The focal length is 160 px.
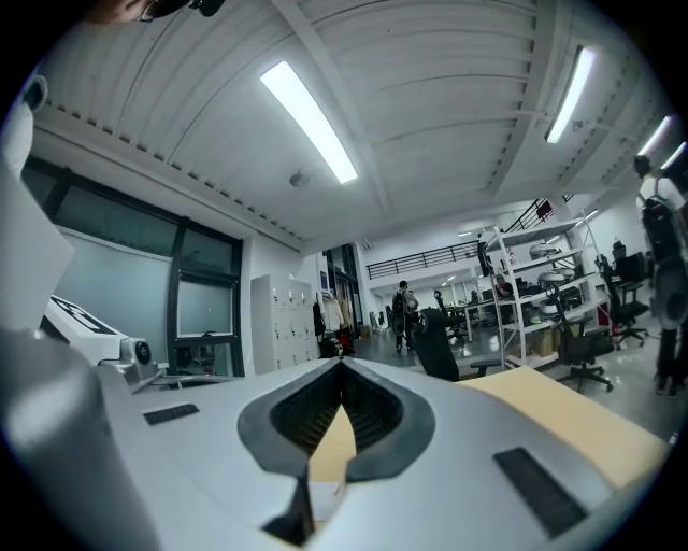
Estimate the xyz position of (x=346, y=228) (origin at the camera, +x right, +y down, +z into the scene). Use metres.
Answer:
(0.064, -0.879, 2.856)

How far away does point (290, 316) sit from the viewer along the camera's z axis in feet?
6.692

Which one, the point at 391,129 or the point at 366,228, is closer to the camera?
the point at 391,129

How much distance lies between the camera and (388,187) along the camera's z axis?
2.047m

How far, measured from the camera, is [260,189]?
1777 mm

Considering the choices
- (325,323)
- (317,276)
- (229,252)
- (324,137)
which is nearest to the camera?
(324,137)

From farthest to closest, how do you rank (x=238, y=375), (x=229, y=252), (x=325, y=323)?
(x=325, y=323), (x=229, y=252), (x=238, y=375)

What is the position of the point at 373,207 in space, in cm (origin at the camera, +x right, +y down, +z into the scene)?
(47.9, -110.8, 242.1)

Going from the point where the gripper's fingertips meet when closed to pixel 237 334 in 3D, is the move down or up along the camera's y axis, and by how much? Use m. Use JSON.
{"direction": "down", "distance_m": 0.711}

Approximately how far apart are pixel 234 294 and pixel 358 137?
2.367 m

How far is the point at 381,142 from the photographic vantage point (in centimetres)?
137.1

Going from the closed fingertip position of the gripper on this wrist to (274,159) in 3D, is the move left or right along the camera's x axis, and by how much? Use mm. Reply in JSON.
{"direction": "left", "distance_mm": 709}

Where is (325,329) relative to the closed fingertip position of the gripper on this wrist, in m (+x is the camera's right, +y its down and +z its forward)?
(-0.323, 0.909, 2.798)

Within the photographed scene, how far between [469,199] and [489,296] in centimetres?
240.5

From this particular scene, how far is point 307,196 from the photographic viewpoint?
6.684 ft

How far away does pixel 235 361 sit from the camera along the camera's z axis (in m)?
1.848

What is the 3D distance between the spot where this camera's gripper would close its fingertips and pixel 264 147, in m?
1.906

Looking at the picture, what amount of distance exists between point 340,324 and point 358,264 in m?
1.987

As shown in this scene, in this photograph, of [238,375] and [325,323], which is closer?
[238,375]

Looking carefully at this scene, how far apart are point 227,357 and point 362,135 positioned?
3043mm

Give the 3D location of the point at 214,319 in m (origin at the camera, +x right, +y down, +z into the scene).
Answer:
(-1.684, 0.544, 1.776)

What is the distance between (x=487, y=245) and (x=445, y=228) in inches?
103.00

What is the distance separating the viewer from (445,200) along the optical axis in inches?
87.87

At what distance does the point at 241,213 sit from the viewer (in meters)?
1.942

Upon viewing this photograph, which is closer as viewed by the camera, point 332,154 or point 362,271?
point 332,154

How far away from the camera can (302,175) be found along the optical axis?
4.325ft

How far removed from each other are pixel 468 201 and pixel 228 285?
387.2 cm
